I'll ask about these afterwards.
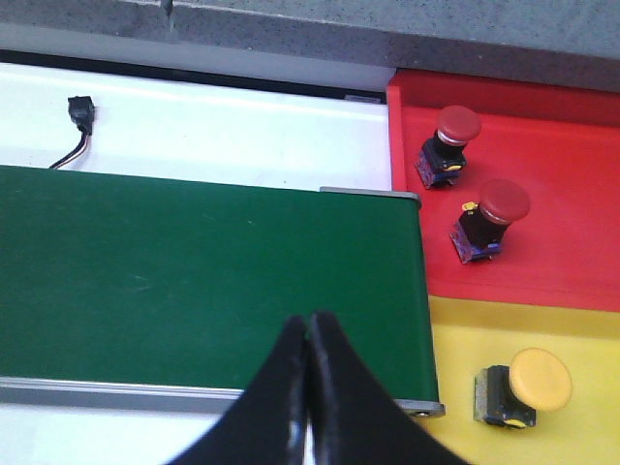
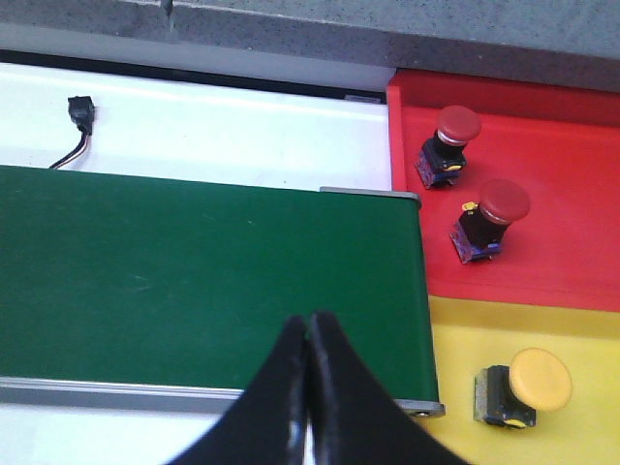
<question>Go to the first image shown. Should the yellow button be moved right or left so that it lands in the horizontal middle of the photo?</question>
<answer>left</answer>
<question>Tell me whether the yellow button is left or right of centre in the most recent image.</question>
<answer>right</answer>
